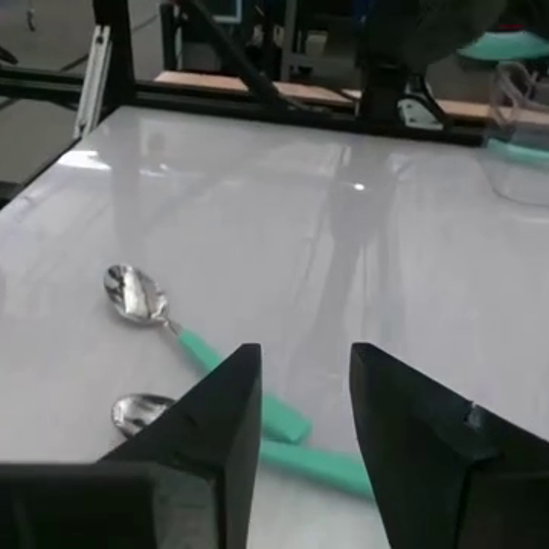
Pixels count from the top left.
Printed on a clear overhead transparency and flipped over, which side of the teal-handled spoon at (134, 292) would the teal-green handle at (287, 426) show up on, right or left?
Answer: left
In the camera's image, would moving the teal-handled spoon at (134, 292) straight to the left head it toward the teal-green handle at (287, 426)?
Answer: no
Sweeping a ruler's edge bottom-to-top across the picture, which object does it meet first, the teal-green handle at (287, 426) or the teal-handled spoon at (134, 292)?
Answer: the teal-green handle
